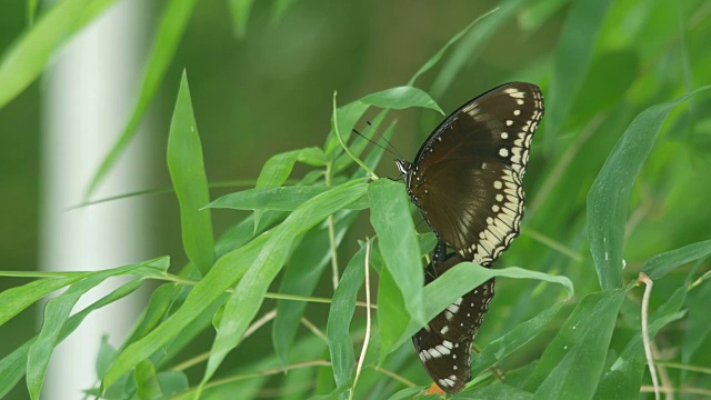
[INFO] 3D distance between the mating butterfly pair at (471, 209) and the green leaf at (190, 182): 82 mm.
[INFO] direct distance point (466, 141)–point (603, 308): 66 mm.
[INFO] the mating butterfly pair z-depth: 395 mm.
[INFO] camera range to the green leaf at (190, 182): 408 mm.
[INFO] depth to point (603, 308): 365 mm.
